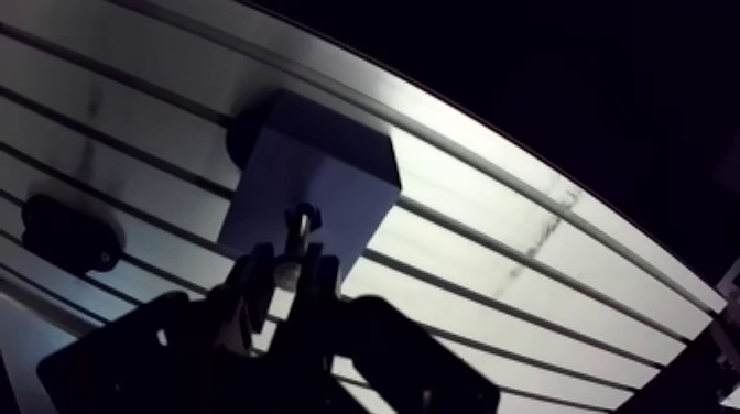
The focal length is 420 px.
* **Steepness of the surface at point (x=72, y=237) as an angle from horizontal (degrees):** 33°
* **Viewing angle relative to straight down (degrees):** 31°
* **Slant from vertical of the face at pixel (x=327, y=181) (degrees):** 89°
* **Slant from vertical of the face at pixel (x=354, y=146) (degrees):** 0°
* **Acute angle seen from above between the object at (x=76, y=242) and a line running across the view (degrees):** 30°
